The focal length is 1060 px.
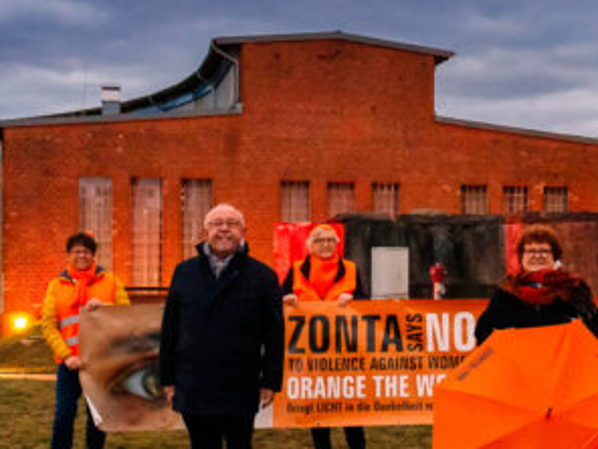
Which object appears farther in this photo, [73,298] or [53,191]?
[53,191]

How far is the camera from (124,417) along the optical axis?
325 inches

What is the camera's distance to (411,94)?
32237mm

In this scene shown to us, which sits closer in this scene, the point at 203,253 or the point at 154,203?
the point at 203,253

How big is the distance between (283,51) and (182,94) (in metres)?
10.2

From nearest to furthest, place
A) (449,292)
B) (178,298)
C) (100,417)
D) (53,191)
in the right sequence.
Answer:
(178,298)
(100,417)
(449,292)
(53,191)

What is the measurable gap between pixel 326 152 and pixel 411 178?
9.19 feet

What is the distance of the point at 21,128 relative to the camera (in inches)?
1167

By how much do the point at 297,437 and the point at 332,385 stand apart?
206 cm

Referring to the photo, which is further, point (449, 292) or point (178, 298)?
point (449, 292)

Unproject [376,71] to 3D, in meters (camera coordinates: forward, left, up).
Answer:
(31.87, -2.36, 4.62)

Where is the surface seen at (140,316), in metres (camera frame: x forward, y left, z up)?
(8.36, 1.23, -0.71)

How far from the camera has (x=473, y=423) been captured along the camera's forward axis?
5330 mm

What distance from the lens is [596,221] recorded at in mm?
24638

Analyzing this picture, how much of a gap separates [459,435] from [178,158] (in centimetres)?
2578

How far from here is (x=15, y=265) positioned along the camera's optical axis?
29445 mm

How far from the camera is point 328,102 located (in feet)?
103

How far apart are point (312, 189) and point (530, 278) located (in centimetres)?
2566

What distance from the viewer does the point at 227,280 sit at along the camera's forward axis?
20.4ft

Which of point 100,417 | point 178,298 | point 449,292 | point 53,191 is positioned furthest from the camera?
point 53,191

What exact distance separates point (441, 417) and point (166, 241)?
83.7 feet

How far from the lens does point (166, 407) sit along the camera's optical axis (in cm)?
834

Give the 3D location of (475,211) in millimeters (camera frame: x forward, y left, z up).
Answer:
(32956, -5560, 413)
